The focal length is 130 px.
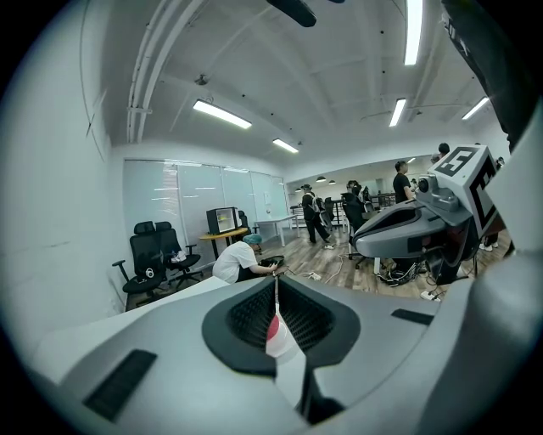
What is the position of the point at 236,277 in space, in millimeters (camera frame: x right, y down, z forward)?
(-450, 760, 1440)

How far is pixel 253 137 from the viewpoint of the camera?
3.693 m

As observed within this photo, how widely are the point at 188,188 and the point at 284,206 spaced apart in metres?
3.706

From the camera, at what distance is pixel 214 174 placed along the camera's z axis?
9.301ft

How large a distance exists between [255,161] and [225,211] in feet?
7.819

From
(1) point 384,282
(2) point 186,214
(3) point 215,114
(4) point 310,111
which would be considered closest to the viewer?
(1) point 384,282

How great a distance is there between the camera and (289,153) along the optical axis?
193.06 inches

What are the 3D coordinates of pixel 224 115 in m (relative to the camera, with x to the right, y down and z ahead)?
(-0.853, -1.742, 1.830)

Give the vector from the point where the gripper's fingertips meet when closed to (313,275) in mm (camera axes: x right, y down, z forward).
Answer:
(573, 817, 1584)

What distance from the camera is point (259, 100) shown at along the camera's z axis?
96.03 inches

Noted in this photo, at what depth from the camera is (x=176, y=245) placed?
193.3 cm

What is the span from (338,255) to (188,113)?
4.296 metres

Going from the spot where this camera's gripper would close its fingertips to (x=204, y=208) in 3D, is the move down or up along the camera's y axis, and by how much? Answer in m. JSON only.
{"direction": "up", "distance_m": 0.201}

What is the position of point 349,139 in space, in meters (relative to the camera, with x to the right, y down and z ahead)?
(2.616, -2.603, 3.648)

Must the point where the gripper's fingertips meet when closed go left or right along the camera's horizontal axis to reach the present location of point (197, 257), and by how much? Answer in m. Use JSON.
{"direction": "left", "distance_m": 1.294}

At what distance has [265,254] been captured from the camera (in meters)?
2.974

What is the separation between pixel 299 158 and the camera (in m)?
4.740

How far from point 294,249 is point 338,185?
3.667m

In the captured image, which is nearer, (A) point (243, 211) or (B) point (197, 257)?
(B) point (197, 257)

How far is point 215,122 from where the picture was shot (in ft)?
8.611

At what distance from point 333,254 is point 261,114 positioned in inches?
146.74

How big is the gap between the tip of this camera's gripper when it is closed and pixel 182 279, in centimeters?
245.2

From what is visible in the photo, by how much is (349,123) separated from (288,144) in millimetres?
2435

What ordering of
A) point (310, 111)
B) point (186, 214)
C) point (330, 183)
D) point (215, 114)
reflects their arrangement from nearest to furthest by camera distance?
point (215, 114), point (186, 214), point (310, 111), point (330, 183)

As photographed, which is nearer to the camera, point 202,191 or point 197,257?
point 197,257

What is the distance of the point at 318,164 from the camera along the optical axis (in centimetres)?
441.8

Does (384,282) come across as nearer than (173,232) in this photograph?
Yes
